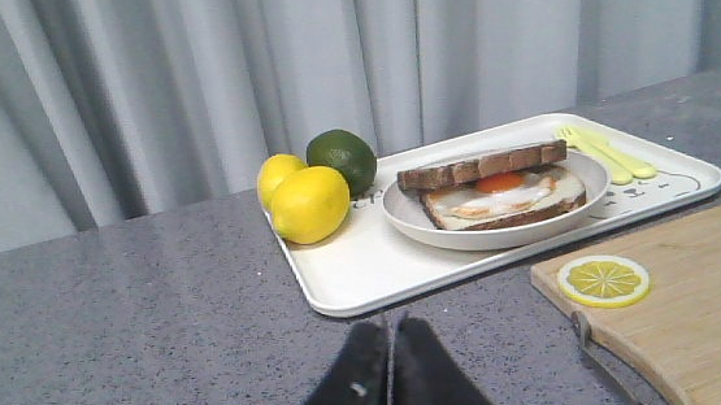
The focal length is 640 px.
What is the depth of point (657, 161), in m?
0.615
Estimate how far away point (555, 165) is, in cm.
57.8
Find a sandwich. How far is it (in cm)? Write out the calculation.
Position in the image: (512, 187)
Opposite edges: (420, 202), (575, 176)
Apparent size = √((575 - 420)² + (202 - 176)²) = 157 px
Real size ≈ 13.7 cm
Distance = focal length · real size / apparent size = 640 · 13.7 / 157 = 55.8 cm
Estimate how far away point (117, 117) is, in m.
0.672
